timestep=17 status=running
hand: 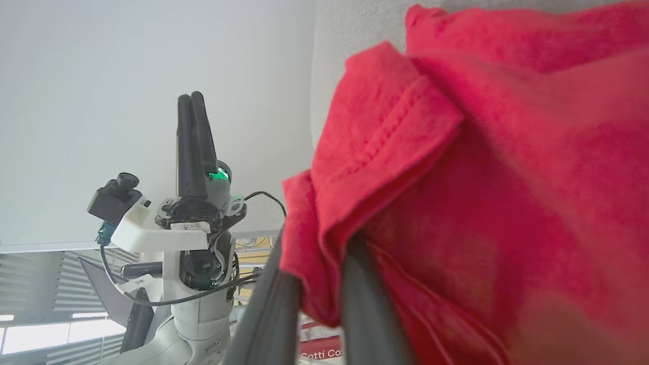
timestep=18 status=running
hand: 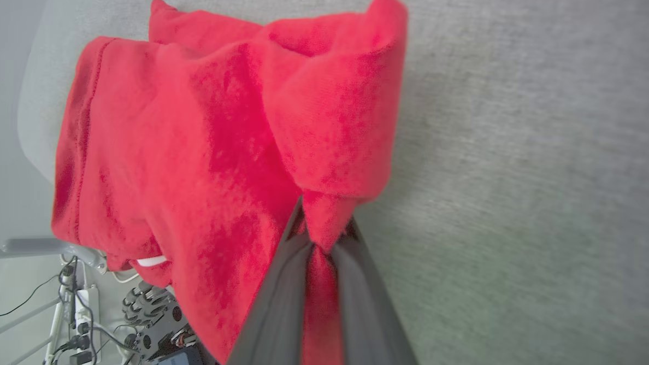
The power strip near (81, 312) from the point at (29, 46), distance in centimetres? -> 85.4
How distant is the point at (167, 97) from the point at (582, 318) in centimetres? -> 18.9
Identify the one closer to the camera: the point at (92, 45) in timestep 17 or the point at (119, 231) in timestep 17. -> point at (119, 231) in timestep 17
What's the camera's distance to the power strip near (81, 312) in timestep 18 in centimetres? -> 81.1
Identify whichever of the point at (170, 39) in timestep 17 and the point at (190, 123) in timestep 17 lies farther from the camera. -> point at (170, 39) in timestep 17
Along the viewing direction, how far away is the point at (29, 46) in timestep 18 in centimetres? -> 34.9
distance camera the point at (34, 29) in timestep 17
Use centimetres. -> 49.7
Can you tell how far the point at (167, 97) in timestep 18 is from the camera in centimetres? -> 12.6
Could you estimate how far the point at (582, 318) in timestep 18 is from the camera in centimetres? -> 8.6
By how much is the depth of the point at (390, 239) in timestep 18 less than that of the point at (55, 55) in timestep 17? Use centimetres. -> 39.8
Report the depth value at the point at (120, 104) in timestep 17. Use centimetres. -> 55.0
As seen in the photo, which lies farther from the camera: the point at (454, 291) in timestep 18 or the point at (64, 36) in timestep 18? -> point at (64, 36) in timestep 18
